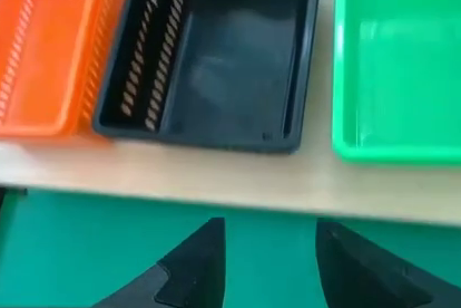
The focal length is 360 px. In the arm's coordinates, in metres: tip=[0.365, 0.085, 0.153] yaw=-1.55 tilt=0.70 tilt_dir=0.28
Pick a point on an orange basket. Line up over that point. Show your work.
Orange basket: at (23, 48)
Going straight down, the gripper lands at: (300, 273)
Error right in the picture ≈ -0.209 m
Error up in the picture ≈ 0.175 m
Picture right, in the arm's axes = (cos(yaw), sin(yaw)) = (cos(-1.55), sin(-1.55)) = (0.021, -1.000)
Picture up, in the arm's axes = (-sin(yaw), cos(yaw)) = (1.000, 0.021)
Move = error right · picture right + error up · picture up = -0.209 · (0.021, -1.000) + 0.175 · (1.000, 0.021) = (0.171, 0.213) m
New position = tip + move = (0.365, 0.085) + (0.171, 0.213) = (0.536, 0.298) m
Distance to move = √(0.171² + 0.213²) = 0.273 m
Lined up to begin with (within 0.02 m)? 0.273 ≥ 0.02, so no
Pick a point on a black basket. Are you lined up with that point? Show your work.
Black basket: at (204, 88)
Going straight down, the gripper lands at: (300, 273)
Error right in the picture ≈ -0.056 m
Error up in the picture ≈ 0.122 m
Picture right, in the arm's axes = (cos(yaw), sin(yaw)) = (cos(-1.55), sin(-1.55)) = (0.021, -1.000)
Picture up, in the arm's axes = (-sin(yaw), cos(yaw)) = (1.000, 0.021)
Move = error right · picture right + error up · picture up = -0.056 · (0.021, -1.000) + 0.122 · (1.000, 0.021) = (0.121, 0.059) m
New position = tip + move = (0.365, 0.085) + (0.121, 0.059) = (0.486, 0.144) m
Distance to move = √(0.121² + 0.059²) = 0.135 m
Lined up (within 0.02 m)? 0.135 ≥ 0.02, so no
